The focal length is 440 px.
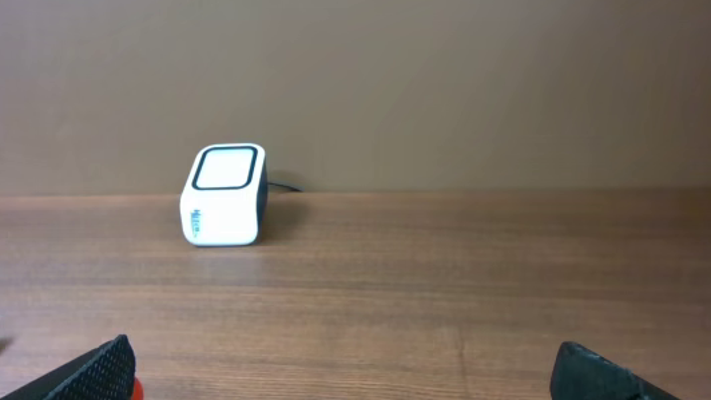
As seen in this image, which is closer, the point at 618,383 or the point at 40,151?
the point at 618,383

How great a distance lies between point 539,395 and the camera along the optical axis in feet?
1.005

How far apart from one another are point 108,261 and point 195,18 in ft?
1.038

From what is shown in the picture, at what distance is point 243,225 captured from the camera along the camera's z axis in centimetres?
49.3

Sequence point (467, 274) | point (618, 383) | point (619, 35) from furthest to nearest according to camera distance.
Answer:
point (619, 35)
point (467, 274)
point (618, 383)

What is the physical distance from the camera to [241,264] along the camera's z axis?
1.539 feet

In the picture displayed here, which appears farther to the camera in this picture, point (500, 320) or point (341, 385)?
point (500, 320)

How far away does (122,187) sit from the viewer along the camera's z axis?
0.656 m

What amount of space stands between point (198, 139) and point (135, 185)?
13.4cm

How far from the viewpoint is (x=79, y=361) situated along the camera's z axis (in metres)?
0.077

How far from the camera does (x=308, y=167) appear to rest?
62.6 cm

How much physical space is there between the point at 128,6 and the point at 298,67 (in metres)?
0.227

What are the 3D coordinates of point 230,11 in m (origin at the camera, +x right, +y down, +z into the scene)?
(-0.156, -0.236, 0.537)

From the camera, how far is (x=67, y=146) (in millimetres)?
630

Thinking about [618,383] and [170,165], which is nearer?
[618,383]

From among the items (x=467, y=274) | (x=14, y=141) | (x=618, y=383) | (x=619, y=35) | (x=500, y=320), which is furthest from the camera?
(x=14, y=141)

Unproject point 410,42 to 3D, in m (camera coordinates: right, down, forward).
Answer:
(0.069, -0.197, 0.544)

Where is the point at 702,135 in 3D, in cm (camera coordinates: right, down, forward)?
(45.5, -8.4, 57.7)

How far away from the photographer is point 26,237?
540 millimetres

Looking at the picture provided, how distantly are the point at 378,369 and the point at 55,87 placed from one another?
584 mm

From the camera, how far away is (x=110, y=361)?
8.4 centimetres

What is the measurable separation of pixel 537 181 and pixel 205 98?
47.7 cm

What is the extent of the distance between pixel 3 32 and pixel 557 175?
77.9 centimetres
